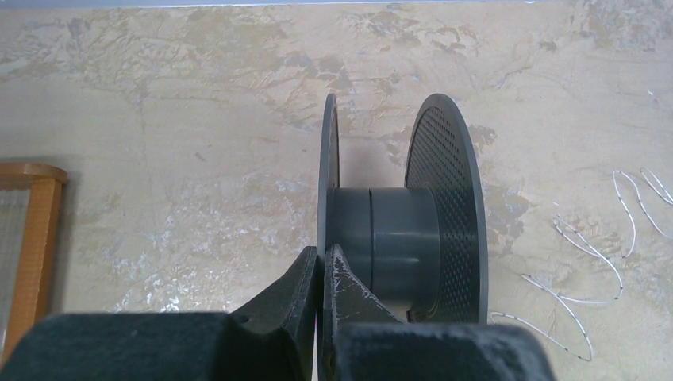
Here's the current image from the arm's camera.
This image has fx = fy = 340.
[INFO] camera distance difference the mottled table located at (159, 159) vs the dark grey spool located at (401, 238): 15.2 centimeters.
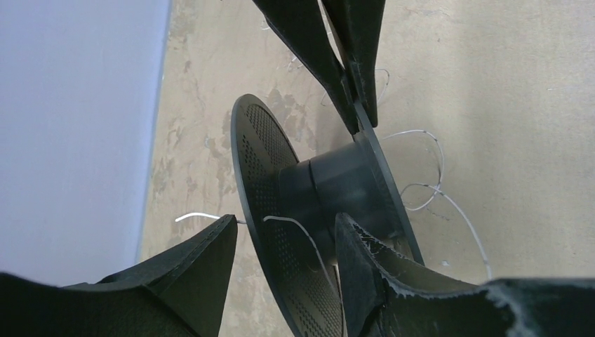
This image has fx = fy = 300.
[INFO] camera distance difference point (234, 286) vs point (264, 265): 26.1 centimeters.
